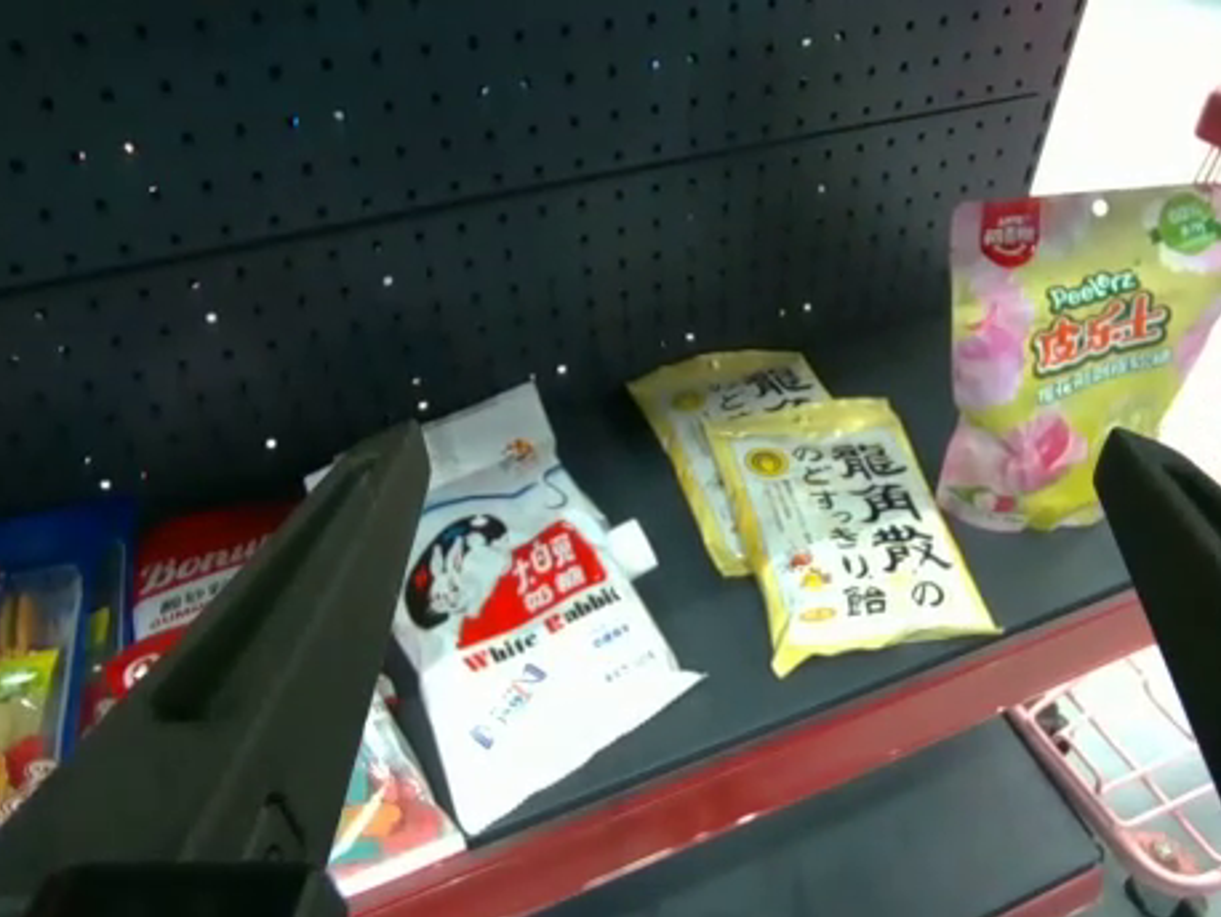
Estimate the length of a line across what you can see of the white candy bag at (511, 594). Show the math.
True size ~ 12.2 cm
Endpoints: (406, 655), (608, 540)
Apparent size = sqrt((608 - 406)**2 + (655 - 540)**2) = 232 px
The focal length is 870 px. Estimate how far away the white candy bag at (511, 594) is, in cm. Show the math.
Distance from the camera = focal length * true size / apparent size = 870 * 12.2 / 232 = 45.8 cm
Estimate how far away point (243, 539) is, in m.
0.527
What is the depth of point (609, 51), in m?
0.484
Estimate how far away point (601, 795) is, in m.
0.435
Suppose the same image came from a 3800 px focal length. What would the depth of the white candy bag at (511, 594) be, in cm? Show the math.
Distance from the camera = focal length * true size / apparent size = 3800 * 12.2 / 232 = 199.8 cm
